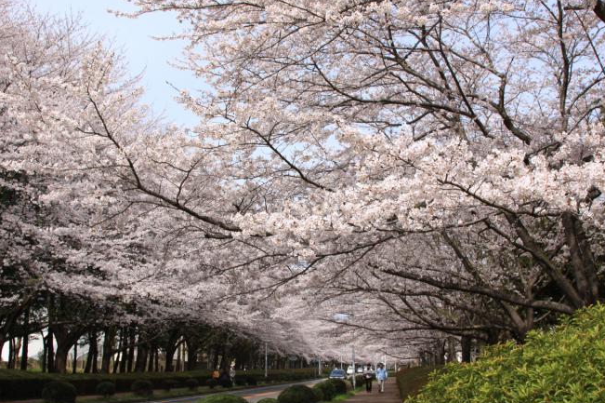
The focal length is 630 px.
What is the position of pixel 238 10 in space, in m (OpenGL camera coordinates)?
(-0.76, 2.26, -7.45)

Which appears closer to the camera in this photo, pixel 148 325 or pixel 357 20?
pixel 357 20

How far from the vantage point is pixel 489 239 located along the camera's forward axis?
449 inches

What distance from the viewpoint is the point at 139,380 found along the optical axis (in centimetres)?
3063

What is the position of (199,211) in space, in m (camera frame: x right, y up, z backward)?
(-1.40, -0.14, -8.55)

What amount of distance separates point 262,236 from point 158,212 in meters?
4.09

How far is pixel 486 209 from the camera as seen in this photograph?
6.95 meters

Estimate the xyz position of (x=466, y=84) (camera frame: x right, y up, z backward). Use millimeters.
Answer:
(2486, 1780, -9418)

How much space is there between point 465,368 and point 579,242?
12.9 ft

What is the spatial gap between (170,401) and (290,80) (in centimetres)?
2182

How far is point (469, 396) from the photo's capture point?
4514 mm

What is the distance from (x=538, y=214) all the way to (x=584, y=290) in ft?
6.84

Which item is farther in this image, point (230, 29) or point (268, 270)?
point (268, 270)

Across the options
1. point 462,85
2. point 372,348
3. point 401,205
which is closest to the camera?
point 401,205

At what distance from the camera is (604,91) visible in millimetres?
9126

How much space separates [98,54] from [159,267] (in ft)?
21.2

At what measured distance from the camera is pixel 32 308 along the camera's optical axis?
30.8 metres

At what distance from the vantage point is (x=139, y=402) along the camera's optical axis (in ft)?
88.2

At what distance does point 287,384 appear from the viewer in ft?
170

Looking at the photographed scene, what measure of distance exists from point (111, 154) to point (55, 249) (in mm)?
15615

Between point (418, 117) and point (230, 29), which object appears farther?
point (418, 117)

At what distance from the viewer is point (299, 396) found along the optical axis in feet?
61.4

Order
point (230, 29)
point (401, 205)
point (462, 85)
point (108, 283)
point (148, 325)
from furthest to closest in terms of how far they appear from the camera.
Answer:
point (148, 325) → point (108, 283) → point (462, 85) → point (230, 29) → point (401, 205)
